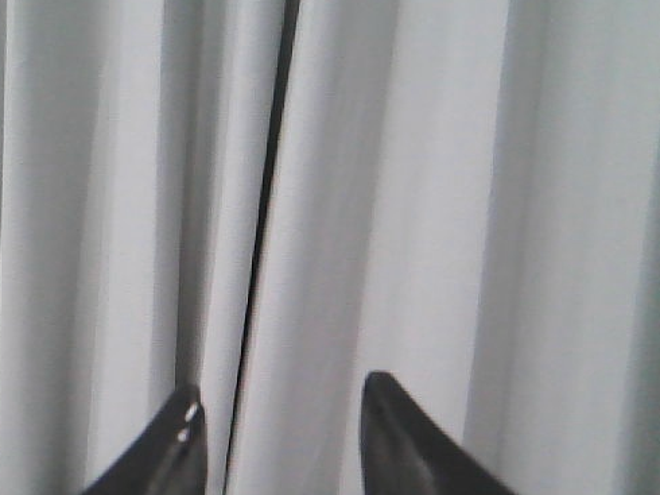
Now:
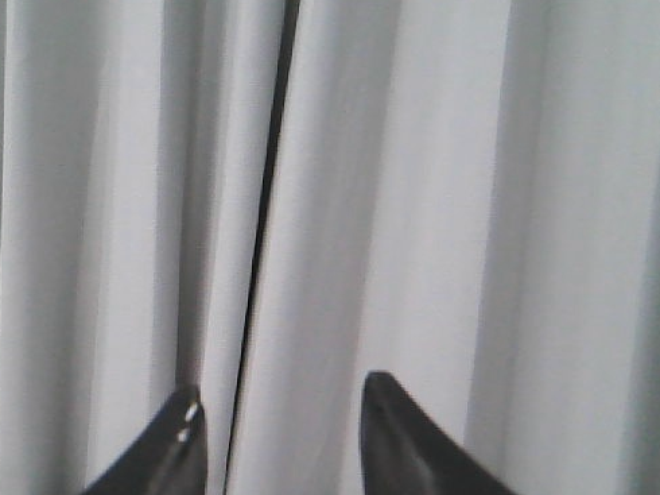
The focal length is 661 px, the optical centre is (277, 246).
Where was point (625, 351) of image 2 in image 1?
[623, 351]
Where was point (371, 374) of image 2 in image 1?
[370, 374]
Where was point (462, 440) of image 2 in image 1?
[462, 440]
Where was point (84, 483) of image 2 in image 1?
[83, 484]
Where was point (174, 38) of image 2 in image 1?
[174, 40]
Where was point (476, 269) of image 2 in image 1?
[474, 269]
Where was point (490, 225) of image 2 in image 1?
[489, 226]
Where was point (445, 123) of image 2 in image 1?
[443, 125]
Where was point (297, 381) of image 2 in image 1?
[296, 382]
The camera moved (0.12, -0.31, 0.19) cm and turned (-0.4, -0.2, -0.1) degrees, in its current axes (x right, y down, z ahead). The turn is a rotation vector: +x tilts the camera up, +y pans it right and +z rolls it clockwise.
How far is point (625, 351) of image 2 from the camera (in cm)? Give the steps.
In image 1: (623, 351)
Lens distortion: small
Corrected for the turn = (623, 351) rotated by (0.4, 0.2, 0.1) degrees = (625, 347)
Shift in y = 347 − 351 = -4 px, too small to triangulate
Depth by eye ≈ 66.4 cm
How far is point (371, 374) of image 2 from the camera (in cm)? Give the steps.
In image 1: (370, 374)
Lens distortion: small
Corrected for the turn = (370, 374) rotated by (0.4, 0.2, 0.1) degrees = (372, 369)
Shift in y = 369 − 374 = -5 px, too small to triangulate
Depth by eye ≈ 70.1 cm
